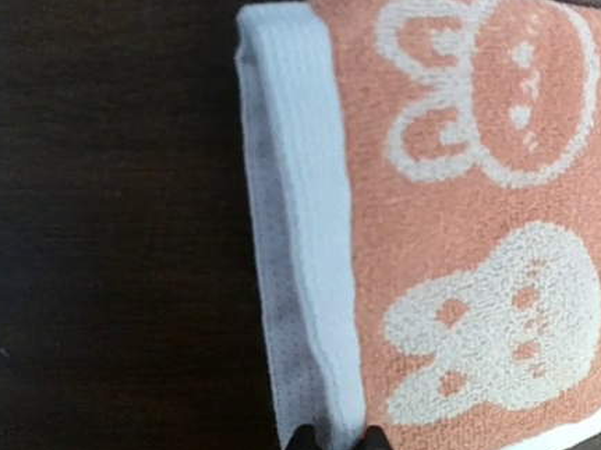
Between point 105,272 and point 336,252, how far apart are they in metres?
0.048

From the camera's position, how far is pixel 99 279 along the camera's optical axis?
9.1 centimetres

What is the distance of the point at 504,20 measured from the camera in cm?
9.1

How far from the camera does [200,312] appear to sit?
0.316 feet

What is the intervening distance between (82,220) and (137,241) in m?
0.012

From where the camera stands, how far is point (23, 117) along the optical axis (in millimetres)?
85

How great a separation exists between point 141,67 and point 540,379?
0.398ft

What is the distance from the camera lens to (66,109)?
3.40 inches

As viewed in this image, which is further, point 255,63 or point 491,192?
point 491,192

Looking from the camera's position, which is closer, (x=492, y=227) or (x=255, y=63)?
(x=255, y=63)

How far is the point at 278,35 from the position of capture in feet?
0.250

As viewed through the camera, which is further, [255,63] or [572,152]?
[572,152]

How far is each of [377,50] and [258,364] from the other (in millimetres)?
70

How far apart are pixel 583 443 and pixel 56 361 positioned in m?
0.156

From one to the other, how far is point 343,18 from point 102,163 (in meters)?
0.055

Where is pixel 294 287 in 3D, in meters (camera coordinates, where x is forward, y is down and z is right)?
(0.091, 0.012, -0.001)

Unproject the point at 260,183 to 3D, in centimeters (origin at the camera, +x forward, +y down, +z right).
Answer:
(9.2, -0.8, -0.8)

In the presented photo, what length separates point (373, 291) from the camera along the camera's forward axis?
0.308ft

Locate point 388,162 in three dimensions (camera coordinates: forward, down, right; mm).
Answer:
(89, -12, 17)

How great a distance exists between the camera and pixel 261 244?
9.4cm

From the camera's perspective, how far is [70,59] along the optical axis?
85mm
